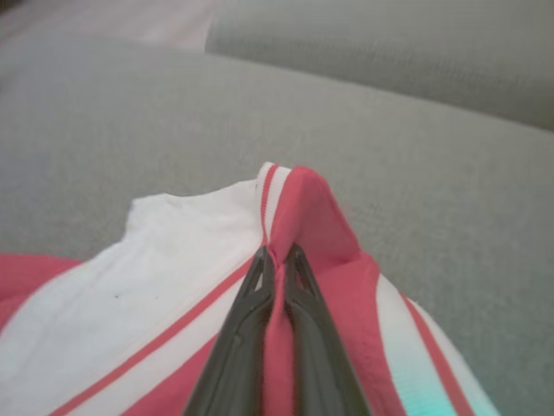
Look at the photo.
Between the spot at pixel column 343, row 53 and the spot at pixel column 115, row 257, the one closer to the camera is the spot at pixel column 115, row 257.
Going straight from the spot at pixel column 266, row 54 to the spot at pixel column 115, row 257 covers 38.7 cm.
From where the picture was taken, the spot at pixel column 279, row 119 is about 24.0 cm away.
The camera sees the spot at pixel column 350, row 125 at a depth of 23.1 cm.
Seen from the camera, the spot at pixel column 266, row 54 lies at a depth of 44.2 cm.
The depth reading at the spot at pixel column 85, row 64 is 33.6 cm.
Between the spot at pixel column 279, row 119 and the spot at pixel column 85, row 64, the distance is 26.2 cm.
